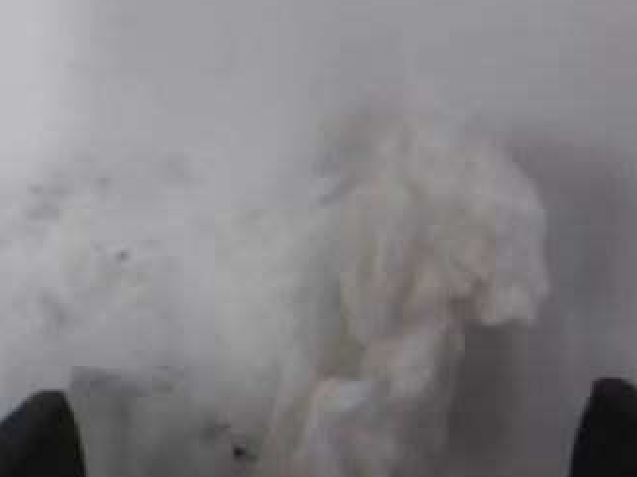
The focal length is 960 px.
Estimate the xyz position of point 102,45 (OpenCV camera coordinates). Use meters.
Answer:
(-0.029, -0.026, 0.129)

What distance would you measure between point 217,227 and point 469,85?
1.60 inches

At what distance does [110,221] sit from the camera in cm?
13.3

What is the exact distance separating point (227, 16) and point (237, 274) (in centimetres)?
3.5

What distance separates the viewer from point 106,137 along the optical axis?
0.431 ft

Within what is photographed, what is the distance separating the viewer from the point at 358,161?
0.442ft

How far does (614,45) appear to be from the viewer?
13.5 cm

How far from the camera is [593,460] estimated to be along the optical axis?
11.2cm

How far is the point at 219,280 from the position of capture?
0.136m

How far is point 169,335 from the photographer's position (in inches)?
5.39

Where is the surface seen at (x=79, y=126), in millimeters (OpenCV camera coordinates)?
(-32, -15, 131)

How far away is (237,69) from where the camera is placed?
13.1 cm

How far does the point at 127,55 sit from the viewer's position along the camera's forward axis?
0.426 ft

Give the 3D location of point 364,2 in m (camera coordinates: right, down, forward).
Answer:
(0.006, -0.032, 0.131)

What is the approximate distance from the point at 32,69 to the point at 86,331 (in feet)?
0.120

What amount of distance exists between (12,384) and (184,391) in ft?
0.079

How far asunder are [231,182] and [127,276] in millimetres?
20

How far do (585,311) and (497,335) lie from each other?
0.014 metres
